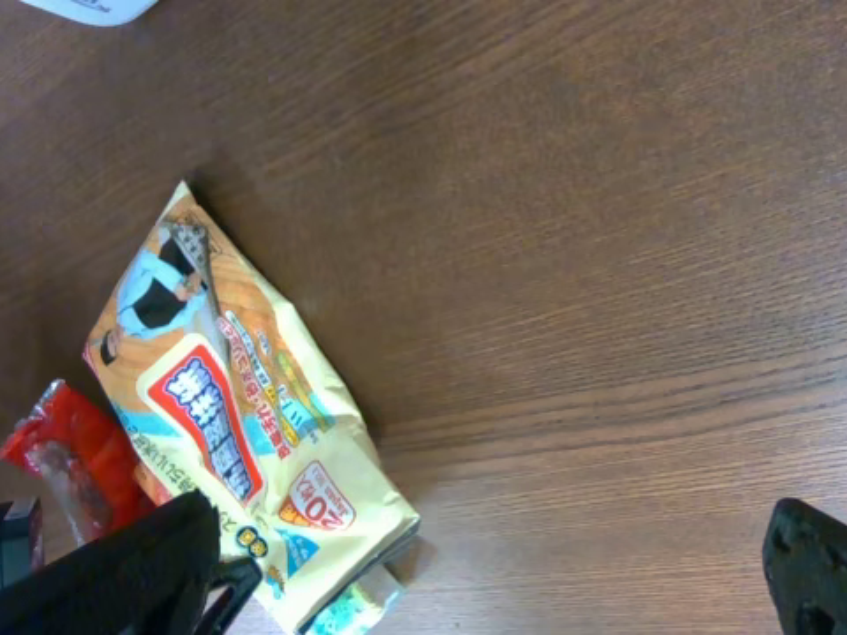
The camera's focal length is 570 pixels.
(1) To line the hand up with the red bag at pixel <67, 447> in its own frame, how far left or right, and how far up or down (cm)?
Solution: left 24.7 cm, down 13.6 cm
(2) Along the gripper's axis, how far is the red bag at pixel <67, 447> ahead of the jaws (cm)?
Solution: 19.6 cm
